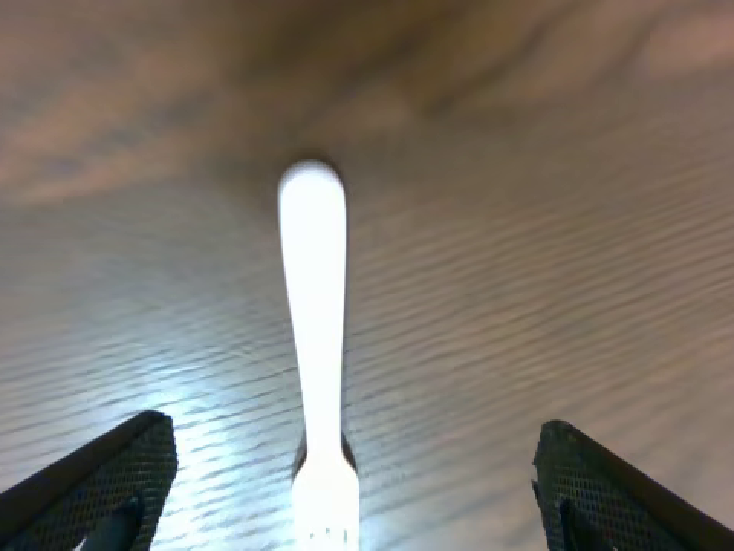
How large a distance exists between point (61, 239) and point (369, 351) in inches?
4.37

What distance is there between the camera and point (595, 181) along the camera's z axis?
0.18 m

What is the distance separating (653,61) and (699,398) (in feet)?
0.44

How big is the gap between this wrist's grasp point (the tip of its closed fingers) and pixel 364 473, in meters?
0.10

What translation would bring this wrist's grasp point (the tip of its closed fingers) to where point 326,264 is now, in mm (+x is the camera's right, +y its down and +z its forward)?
(-11, -38, 78)

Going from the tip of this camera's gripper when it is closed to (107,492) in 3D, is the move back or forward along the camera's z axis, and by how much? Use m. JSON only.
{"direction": "back", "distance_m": 0.023}

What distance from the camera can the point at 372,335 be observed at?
0.18 m

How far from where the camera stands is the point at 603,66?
0.572ft

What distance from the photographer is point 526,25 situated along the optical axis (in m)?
0.17

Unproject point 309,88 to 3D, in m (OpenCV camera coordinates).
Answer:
(-0.019, -0.062, 0.162)

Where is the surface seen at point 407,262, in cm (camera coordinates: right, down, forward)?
(1.4, -0.5, 17.8)

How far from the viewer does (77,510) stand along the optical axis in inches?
2.56

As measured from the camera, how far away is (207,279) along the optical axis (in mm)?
169

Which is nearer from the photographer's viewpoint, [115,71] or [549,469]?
[549,469]

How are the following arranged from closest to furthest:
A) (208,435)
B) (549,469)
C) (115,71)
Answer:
(549,469) < (115,71) < (208,435)

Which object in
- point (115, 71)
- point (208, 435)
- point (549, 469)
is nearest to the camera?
point (549, 469)

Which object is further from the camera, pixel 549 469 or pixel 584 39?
pixel 584 39

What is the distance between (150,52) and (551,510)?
6.45 inches

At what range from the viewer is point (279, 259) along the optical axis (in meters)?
0.17

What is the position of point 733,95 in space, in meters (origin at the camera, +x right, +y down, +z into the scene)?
(0.133, -0.066, 0.183)

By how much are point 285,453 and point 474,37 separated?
0.531ft

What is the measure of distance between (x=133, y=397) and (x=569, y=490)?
147mm

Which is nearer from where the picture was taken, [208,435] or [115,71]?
[115,71]

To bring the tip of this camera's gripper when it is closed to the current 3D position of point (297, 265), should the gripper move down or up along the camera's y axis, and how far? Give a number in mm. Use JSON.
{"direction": "up", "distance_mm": 38}

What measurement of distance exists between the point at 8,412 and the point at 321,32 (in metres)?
0.17

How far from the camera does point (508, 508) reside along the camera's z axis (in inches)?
7.99

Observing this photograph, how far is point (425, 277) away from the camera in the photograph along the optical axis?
0.18m
